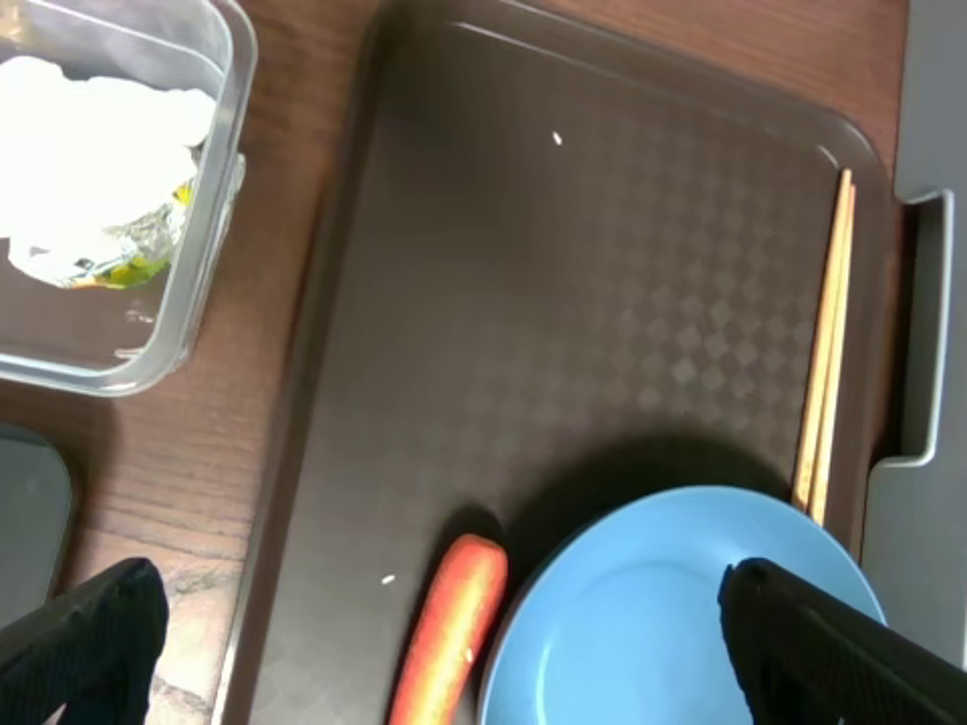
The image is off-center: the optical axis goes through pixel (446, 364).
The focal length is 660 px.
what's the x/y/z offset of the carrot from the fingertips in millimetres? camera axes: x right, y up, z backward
(9, -60, -179)
